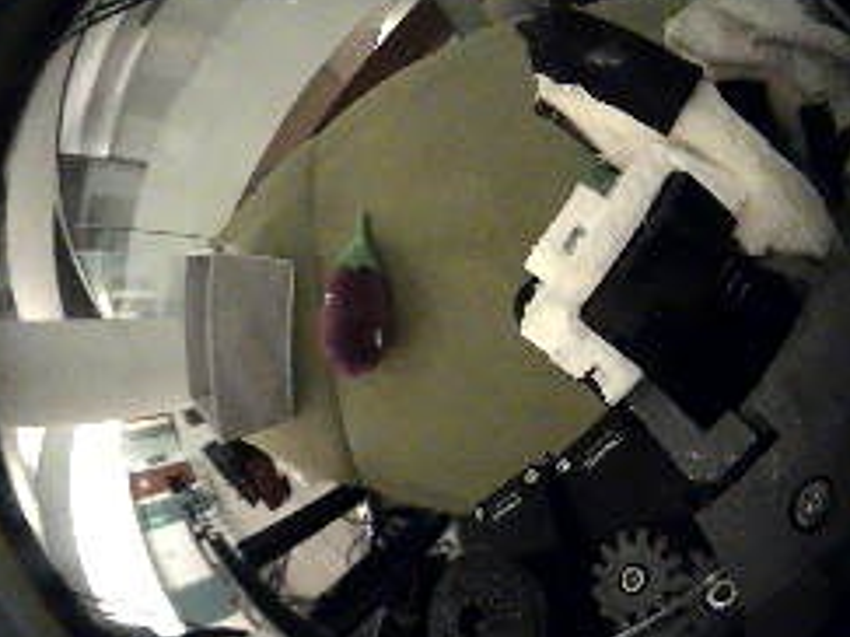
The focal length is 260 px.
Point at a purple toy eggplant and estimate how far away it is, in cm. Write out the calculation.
Pixel: (358, 299)
Endpoints: (327, 295), (386, 295)
Size in the image = 386 - 327 = 59 px
True size ≈ 6.9 cm
Depth = focal length * true size / size in the image = 260 * 6.9 / 59 = 30.4 cm
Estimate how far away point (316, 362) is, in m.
0.440
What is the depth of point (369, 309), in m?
0.287
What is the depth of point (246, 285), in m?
0.362
